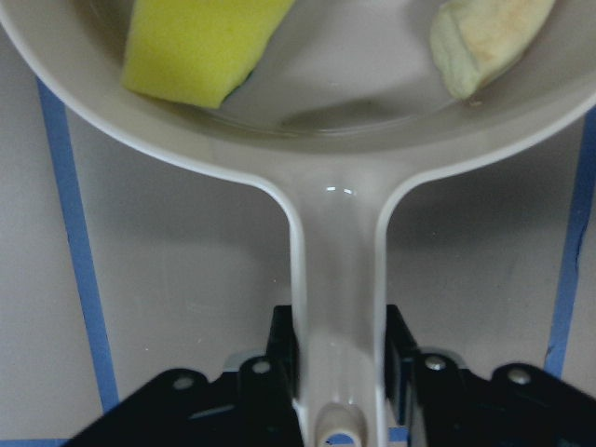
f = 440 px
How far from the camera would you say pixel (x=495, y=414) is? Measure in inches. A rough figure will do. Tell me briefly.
Pixel (x=495, y=414) appears at a camera distance of 4 inches.
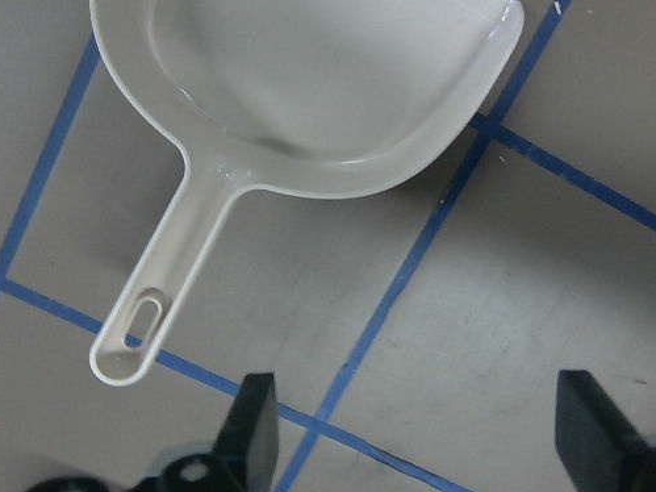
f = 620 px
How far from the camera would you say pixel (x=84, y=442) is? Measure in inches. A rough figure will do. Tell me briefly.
Pixel (x=84, y=442) appears at a camera distance of 18 inches.
